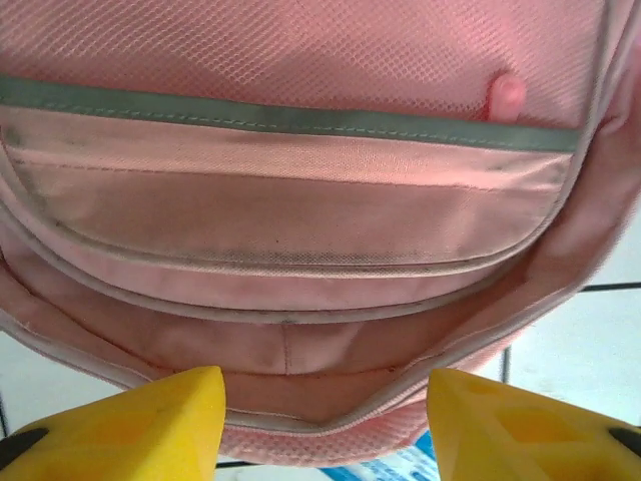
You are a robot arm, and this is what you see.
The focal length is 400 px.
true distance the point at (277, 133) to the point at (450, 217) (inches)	3
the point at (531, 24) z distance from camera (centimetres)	15
